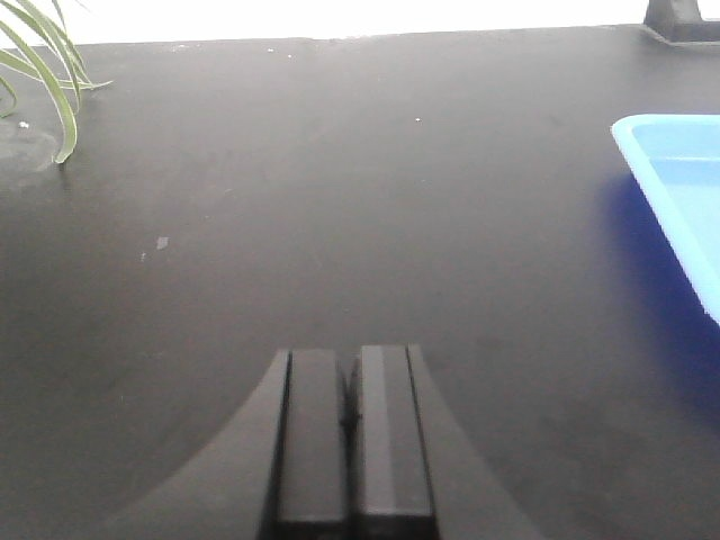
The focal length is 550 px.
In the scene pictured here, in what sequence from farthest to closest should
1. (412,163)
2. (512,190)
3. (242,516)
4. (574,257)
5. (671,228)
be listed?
(412,163)
(512,190)
(574,257)
(671,228)
(242,516)

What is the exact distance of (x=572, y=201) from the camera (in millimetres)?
401

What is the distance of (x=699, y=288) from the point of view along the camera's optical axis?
281 millimetres

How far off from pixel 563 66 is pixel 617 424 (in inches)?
18.74

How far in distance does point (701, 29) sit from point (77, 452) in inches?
30.78

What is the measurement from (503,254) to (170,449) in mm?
225

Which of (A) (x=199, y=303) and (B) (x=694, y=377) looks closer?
(B) (x=694, y=377)

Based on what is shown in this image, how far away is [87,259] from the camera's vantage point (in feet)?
1.231

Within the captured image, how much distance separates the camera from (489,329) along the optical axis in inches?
12.01

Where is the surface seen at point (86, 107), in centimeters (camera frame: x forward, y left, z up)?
(59.1, 27.6, 14.6)

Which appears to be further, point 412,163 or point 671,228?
point 412,163

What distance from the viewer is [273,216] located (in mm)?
406

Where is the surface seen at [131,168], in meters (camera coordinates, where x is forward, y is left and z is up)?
(0.478, 0.186, 0.066)

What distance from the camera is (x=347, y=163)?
0.467 metres

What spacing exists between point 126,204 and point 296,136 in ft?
0.535

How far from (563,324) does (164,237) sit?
265mm

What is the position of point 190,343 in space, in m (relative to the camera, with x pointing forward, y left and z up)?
(0.307, 0.087, -0.054)

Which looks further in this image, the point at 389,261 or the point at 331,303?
the point at 389,261

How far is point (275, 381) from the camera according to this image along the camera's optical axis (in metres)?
0.102

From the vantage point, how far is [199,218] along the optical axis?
0.409 m

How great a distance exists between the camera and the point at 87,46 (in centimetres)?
76.4

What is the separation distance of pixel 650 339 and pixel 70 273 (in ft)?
1.139

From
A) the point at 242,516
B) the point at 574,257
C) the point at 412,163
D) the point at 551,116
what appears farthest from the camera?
the point at 551,116
